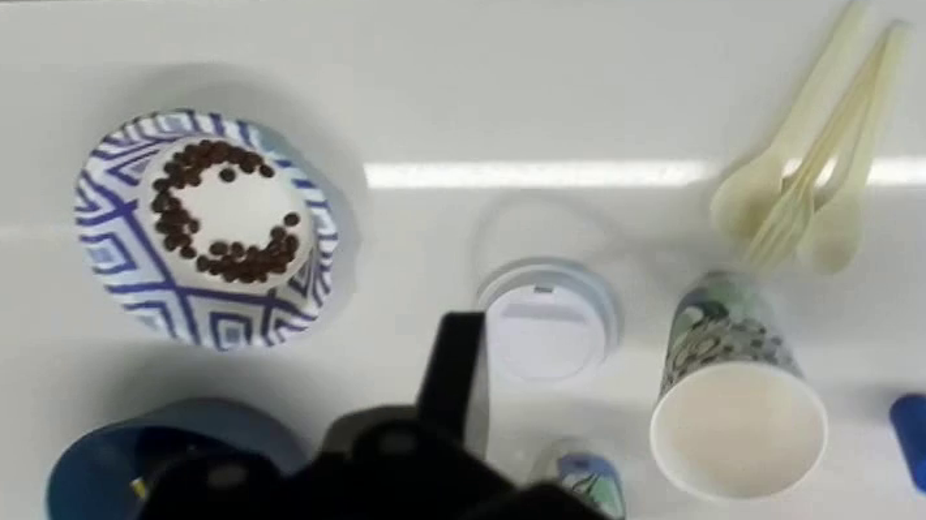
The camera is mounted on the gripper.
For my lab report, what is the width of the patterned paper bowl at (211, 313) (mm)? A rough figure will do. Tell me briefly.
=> Measured across, the patterned paper bowl at (211, 313) comes to 147mm.
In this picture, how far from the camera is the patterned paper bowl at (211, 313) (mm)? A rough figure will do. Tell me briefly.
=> The depth of the patterned paper bowl at (211, 313) is 575mm.
